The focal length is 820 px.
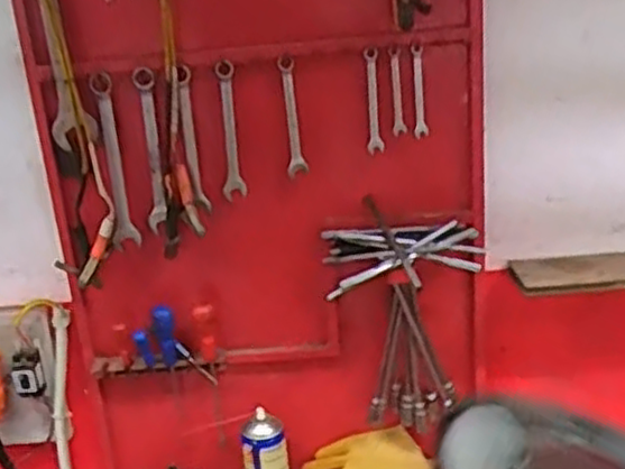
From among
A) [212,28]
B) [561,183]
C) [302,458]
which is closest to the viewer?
[212,28]

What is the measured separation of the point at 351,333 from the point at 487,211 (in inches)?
10.10

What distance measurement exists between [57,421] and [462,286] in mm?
621

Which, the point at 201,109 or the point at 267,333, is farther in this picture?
the point at 267,333

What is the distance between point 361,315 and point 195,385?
271 mm

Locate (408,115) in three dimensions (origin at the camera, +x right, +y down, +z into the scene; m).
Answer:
(0.123, -0.153, 1.049)

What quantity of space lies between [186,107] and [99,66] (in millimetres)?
119

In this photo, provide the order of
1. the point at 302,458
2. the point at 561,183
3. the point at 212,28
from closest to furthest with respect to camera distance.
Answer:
the point at 212,28
the point at 561,183
the point at 302,458

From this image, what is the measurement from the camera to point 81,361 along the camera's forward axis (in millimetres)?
1157

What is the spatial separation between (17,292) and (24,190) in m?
0.151

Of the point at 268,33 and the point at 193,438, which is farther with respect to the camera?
the point at 193,438

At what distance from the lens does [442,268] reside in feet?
3.640

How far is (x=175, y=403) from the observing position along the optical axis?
1206 millimetres

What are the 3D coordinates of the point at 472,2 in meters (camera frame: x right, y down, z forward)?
(0.197, -0.285, 1.012)

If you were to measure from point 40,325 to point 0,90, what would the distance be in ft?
1.089

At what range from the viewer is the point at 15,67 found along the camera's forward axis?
3.668ft

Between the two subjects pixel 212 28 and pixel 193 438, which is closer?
pixel 212 28

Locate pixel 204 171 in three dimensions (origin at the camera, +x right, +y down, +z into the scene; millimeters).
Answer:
(-142, -83, 1069)

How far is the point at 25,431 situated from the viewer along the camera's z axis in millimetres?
1201

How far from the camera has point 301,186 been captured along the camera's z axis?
3.503 ft

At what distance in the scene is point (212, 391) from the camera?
1211 mm

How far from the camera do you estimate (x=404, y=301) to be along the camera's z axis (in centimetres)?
107.7

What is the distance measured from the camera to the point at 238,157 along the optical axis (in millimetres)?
1063
